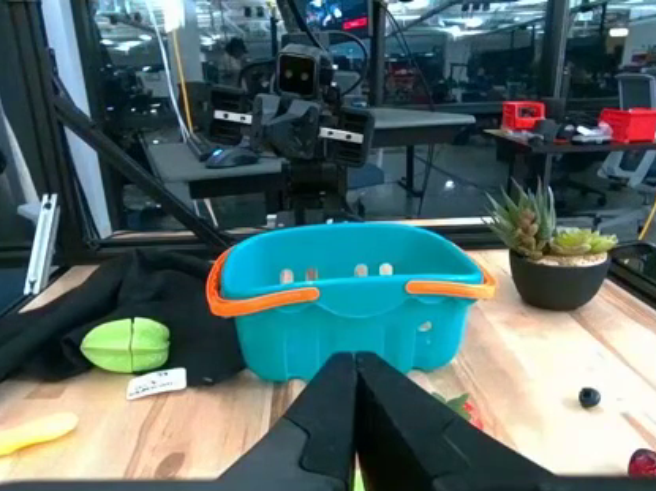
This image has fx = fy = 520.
In a mirror-image copy of the picture, is the red toy cherry located at (645, 463) farther right than the white tag located at (162, 381)?

no

If the photo were rotated 180 degrees, which side would the red toy cherry located at (645, 463) end up on, right or left?

left

If the robot turned its wrist camera as little as possible so that the white tag located at (162, 381) just slipped out of view, would it turn right or left?

right

